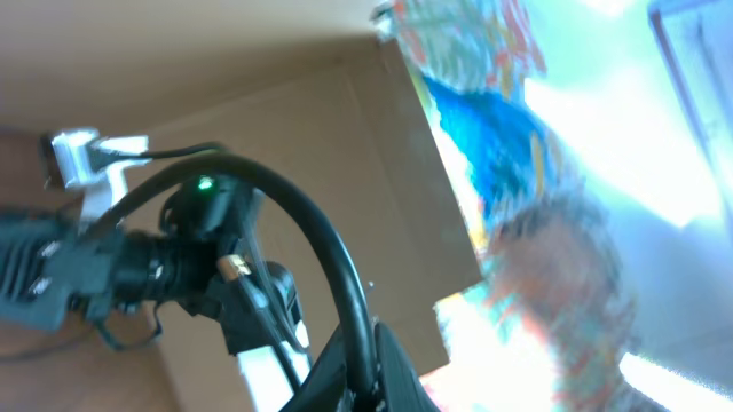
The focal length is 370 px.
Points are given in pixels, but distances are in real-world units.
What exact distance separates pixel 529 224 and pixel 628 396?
1.22m

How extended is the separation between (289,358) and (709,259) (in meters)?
2.94

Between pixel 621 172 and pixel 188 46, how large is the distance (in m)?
2.47

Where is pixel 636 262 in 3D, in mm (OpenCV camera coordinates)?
(1674, 346, 2290)

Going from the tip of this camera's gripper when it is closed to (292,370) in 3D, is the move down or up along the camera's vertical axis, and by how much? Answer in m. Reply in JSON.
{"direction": "down", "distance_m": 0.105}

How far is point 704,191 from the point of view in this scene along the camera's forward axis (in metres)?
2.23

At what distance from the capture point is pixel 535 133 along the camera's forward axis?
232.9 cm

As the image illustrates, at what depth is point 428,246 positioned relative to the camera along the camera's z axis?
894 millimetres

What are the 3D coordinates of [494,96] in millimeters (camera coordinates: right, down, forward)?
(797, -695, 2328)

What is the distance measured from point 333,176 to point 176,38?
0.42m

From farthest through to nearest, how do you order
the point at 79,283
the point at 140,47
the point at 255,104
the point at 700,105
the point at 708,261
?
the point at 708,261 > the point at 700,105 > the point at 255,104 > the point at 140,47 > the point at 79,283

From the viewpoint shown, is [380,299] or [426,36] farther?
[426,36]

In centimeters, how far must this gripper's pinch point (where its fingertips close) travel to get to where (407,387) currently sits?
3.5

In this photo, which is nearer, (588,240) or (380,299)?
(380,299)

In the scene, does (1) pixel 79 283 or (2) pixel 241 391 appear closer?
(1) pixel 79 283

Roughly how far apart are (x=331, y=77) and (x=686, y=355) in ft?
9.12

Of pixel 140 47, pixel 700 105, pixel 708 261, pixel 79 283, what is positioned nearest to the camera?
pixel 79 283

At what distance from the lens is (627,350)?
7.479ft

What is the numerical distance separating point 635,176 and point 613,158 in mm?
173

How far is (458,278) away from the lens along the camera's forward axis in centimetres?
89.7

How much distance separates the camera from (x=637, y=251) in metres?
2.29

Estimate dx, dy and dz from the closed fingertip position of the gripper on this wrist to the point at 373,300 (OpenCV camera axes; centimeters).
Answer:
(1.7, 18.8, 79.0)

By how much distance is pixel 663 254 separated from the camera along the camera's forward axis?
228.7 centimetres

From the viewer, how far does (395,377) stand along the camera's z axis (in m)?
0.06

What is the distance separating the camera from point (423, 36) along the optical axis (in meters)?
2.31

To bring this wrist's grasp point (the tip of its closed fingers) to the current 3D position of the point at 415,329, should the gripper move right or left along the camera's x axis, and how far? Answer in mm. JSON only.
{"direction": "right", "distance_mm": 116}

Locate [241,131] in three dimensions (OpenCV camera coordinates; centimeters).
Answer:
(-29.1, -17.6, 85.5)
